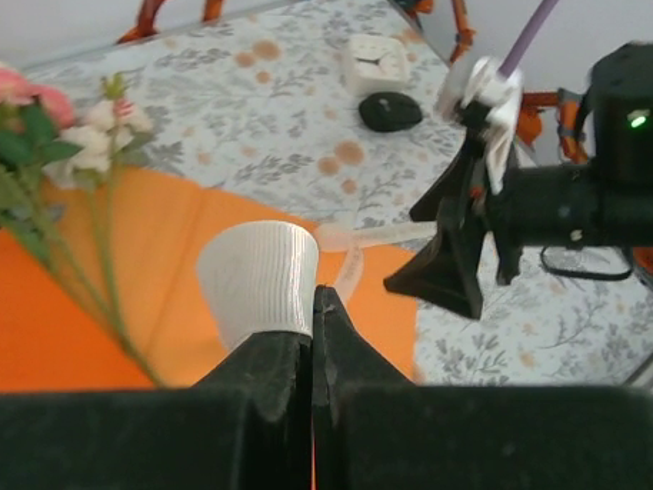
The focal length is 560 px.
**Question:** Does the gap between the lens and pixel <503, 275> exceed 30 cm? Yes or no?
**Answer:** yes

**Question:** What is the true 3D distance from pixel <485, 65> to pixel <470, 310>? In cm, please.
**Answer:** 17.0 cm

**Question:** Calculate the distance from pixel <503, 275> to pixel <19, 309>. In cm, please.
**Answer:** 41.5 cm

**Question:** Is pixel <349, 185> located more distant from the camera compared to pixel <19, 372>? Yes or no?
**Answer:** yes

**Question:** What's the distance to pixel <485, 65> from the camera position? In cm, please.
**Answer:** 33.2 cm

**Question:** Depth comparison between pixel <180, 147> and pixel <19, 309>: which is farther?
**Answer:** pixel <180, 147>

